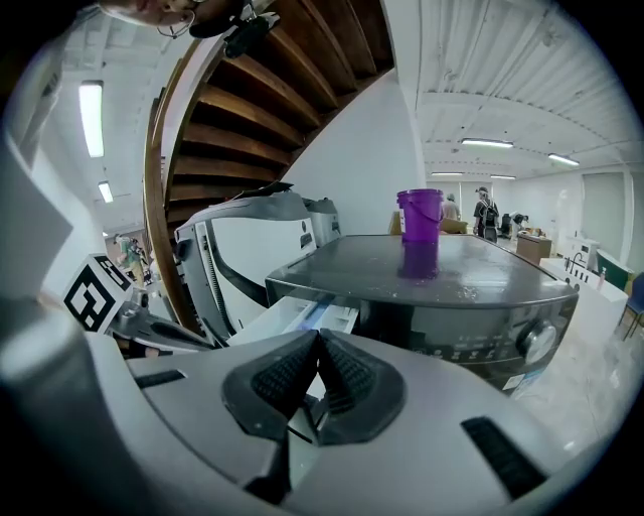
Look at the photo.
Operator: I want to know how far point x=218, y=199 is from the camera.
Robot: approximately 136.4cm
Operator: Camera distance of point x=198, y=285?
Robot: approximately 59.3cm
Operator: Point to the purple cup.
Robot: x=420, y=218
